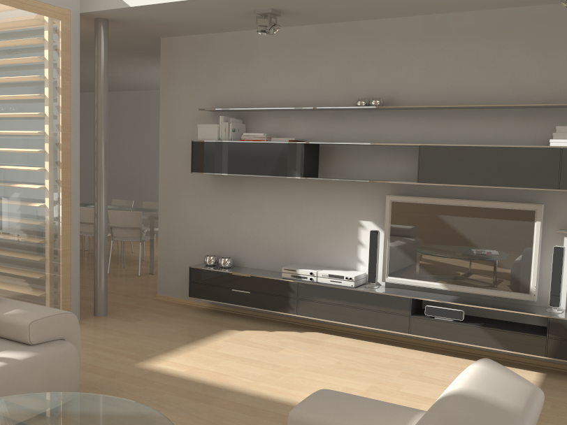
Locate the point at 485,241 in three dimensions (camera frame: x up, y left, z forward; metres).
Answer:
(-0.22, -1.56, 4.77)

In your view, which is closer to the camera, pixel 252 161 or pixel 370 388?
pixel 370 388

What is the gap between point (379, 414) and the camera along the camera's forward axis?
2259 millimetres

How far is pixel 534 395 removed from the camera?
1.95 metres

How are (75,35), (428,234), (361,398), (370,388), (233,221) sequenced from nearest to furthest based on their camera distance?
(361,398), (370,388), (428,234), (75,35), (233,221)

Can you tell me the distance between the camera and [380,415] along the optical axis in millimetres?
2254

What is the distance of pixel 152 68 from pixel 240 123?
3303mm

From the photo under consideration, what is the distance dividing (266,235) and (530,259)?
2.37m

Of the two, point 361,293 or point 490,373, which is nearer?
point 490,373

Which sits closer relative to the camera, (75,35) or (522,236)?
(522,236)

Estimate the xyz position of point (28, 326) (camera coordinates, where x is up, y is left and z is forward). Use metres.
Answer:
(-0.63, 1.41, 3.42)

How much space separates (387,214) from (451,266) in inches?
26.4

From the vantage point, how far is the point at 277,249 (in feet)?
19.0

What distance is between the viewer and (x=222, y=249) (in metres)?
6.12

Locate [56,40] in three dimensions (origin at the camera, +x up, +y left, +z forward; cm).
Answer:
(143, 188, 519)

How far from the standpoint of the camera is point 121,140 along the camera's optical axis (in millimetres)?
11798

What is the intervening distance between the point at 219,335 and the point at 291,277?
2.63 ft

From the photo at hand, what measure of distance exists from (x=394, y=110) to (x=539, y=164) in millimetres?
1302

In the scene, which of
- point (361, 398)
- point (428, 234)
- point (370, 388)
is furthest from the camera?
point (428, 234)

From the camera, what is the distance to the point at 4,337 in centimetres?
354

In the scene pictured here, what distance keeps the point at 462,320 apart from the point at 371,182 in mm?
1294

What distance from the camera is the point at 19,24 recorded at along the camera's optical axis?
4.87 m

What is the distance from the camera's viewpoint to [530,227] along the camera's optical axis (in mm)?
4605
